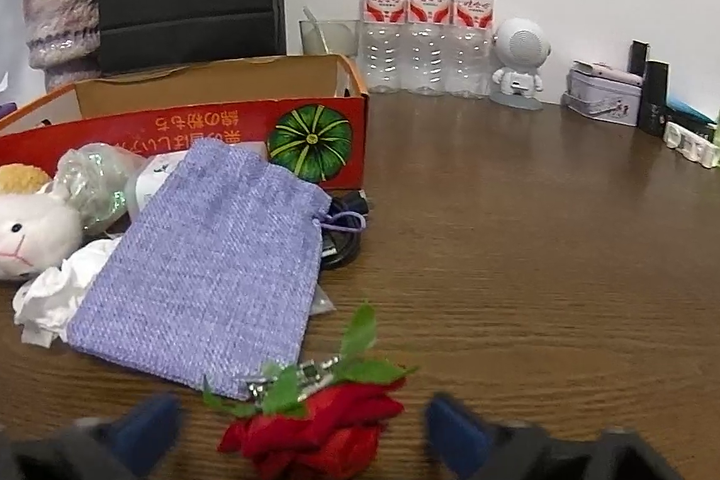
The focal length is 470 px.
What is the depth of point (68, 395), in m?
0.183
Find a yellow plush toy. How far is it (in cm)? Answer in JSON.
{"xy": [4, 227], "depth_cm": 22.3}
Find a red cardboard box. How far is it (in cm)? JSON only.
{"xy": [304, 104], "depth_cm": 29.4}
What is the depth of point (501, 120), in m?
0.518
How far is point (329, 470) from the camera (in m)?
0.127
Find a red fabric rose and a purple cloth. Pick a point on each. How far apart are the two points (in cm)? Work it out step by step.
Red fabric rose: at (328, 445), depth ≈ 12.6 cm
Purple cloth: at (206, 286), depth ≈ 20.6 cm
Difference across the image ≈ 6.7 cm
Depth difference = 20.6 - 12.6 = 8.0 cm
Straight-line distance = √(difference across the image² + depth difference²) = √(6.7² + 8.0²) = 10.4 cm
